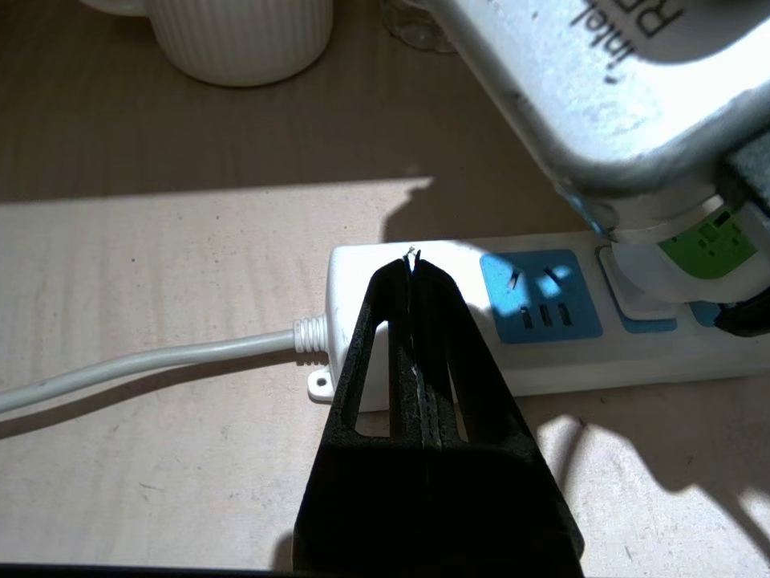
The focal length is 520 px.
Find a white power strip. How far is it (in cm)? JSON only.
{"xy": [568, 346], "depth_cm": 16.0}
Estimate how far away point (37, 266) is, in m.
0.22
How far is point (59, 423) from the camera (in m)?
0.19
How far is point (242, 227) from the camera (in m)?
0.23
